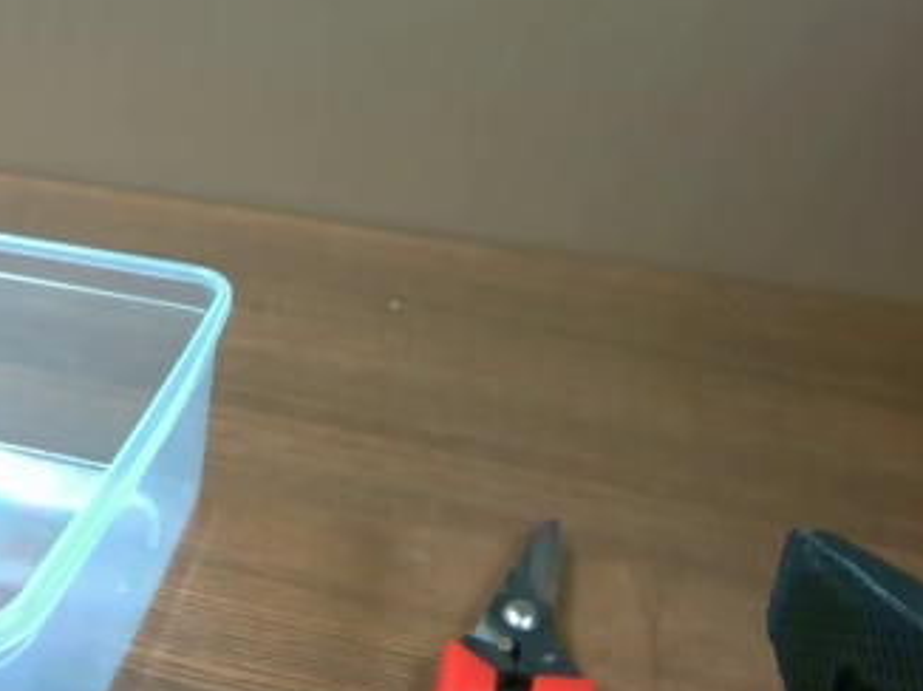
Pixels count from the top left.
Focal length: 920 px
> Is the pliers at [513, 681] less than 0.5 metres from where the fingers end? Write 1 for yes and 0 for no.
1
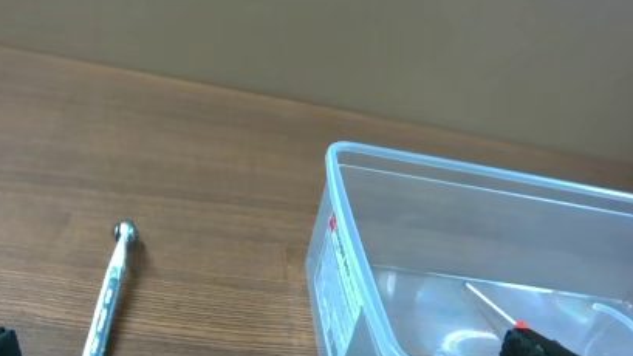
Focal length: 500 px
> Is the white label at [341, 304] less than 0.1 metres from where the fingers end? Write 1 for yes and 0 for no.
0
